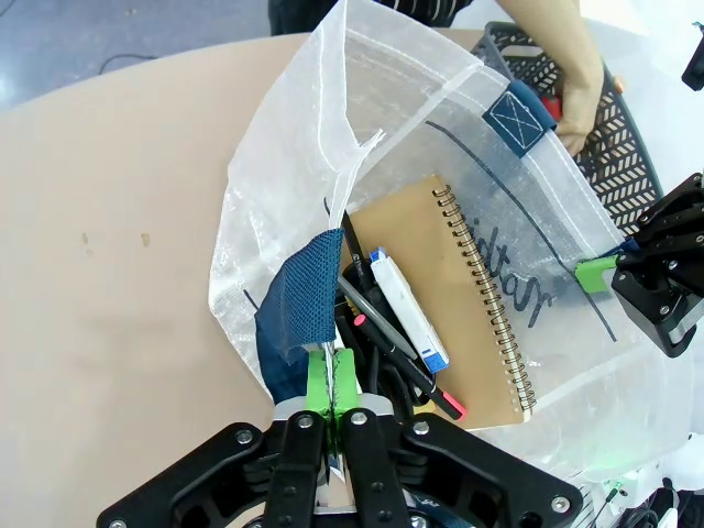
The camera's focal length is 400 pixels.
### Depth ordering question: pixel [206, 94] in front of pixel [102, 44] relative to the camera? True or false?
true

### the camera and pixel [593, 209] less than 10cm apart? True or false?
false

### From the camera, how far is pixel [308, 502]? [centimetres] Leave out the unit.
7.7

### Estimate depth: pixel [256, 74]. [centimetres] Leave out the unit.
36.9

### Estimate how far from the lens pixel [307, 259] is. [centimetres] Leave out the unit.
14.1

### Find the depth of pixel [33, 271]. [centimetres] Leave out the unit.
27.5

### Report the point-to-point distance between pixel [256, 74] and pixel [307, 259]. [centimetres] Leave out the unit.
32.4

